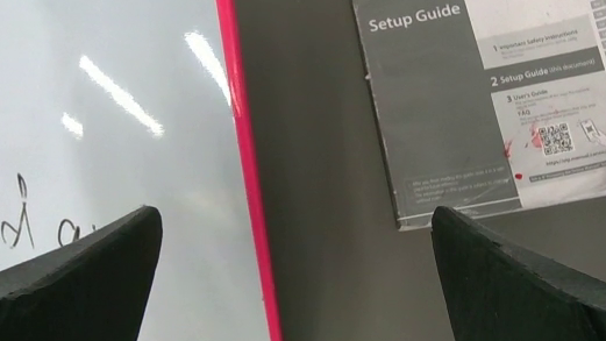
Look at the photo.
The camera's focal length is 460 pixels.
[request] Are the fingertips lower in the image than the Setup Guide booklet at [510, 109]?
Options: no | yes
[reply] yes
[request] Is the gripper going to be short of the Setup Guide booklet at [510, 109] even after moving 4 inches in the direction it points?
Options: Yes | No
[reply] Yes
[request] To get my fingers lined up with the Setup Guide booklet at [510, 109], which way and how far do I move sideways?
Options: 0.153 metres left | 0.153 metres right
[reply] 0.153 metres right
